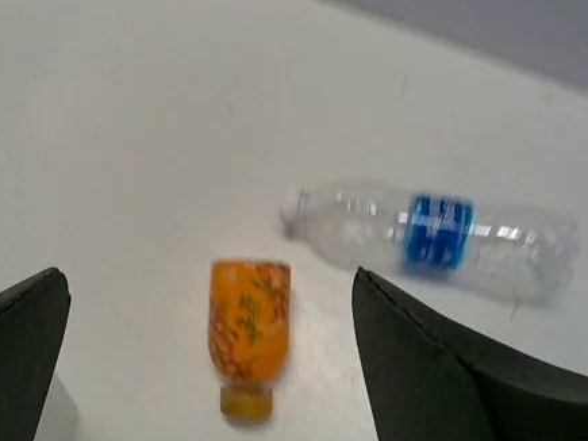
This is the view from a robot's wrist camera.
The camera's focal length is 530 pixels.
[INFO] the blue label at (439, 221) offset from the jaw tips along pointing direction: 176 mm.
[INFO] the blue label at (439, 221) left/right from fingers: Right 164 mm.
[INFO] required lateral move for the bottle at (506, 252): Right.
